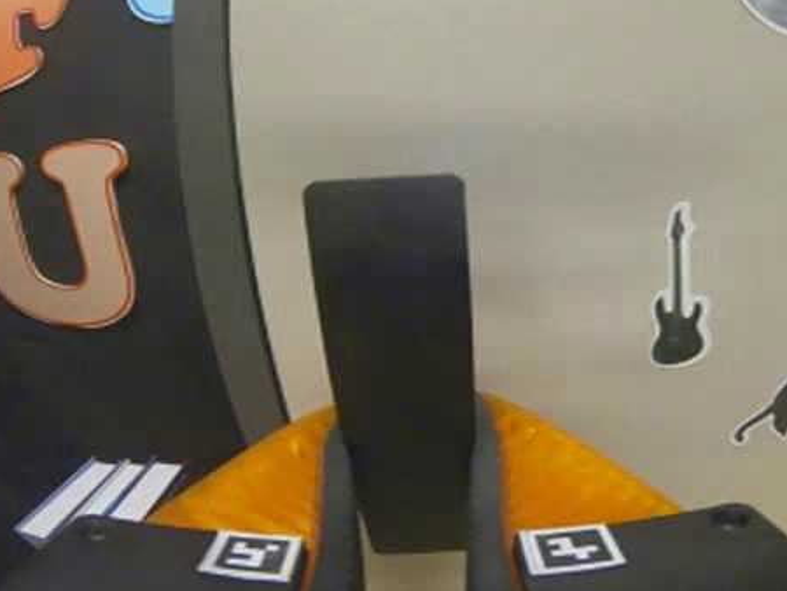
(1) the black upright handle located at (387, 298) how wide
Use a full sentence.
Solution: The span of the black upright handle located at (387, 298) from edge to edge is 2.9cm.
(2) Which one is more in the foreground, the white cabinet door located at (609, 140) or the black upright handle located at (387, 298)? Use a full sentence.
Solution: Of the white cabinet door located at (609, 140) and the black upright handle located at (387, 298), the shallower in depth is the black upright handle.
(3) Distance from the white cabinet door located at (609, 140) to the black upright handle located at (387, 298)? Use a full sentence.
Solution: The estimated distance from the white cabinet door located at (609, 140) to the black upright handle located at (387, 298) is 7.8cm.
